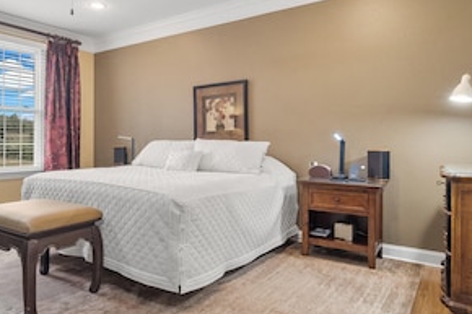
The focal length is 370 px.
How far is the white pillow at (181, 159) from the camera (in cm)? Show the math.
Opposite edges: (167, 159), (200, 161)
True span ≈ 33.8 cm
Span in pixels = √((200 − 167)² + (161 − 159)²) = 33 px
Depth = focal length × true span / span in pixels = 370 × 33.8 / 33 = 379.0 cm
